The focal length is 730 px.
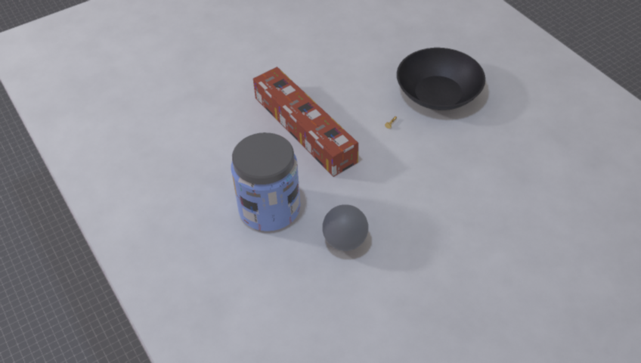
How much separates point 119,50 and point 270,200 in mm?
456

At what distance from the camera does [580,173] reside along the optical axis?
3.198 feet

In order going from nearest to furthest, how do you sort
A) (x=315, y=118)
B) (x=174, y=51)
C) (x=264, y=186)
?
(x=264, y=186), (x=315, y=118), (x=174, y=51)

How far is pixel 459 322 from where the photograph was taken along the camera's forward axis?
2.738ft

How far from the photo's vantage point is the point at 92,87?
1.108 metres

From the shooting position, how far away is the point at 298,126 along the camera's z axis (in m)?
0.995

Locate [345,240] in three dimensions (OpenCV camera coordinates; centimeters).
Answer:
(2.9, 7.0, 86.5)

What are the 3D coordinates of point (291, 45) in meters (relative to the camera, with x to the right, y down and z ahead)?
(-0.046, -0.216, 1.161)

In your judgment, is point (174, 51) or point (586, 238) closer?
point (586, 238)

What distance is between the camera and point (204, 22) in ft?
3.954

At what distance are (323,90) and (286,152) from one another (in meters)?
0.250

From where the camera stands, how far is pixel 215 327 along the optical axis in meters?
0.838

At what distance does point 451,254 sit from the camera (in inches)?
35.25

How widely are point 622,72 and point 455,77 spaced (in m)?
1.270

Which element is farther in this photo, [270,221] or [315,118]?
[315,118]

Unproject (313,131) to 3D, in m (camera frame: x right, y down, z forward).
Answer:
(-0.010, -0.067, 0.979)

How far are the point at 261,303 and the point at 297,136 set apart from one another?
264 mm

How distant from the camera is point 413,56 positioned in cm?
108.9

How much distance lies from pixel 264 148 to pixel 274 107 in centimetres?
17.8

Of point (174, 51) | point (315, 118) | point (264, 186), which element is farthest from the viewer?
point (174, 51)

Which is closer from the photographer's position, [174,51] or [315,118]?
[315,118]

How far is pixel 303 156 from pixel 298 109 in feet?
0.218

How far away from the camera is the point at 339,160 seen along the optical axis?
0.964 metres
